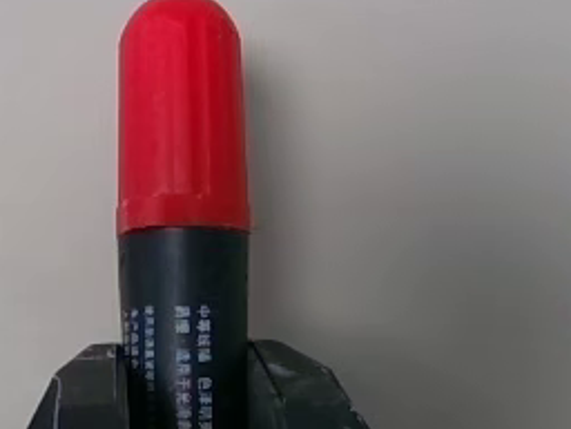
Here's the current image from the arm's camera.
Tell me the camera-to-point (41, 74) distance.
0.137 meters

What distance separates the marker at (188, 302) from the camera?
0.112 meters

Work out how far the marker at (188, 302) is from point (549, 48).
0.078 meters

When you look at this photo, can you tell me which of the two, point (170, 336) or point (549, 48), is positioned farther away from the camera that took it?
point (549, 48)

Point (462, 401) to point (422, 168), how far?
0.037 meters

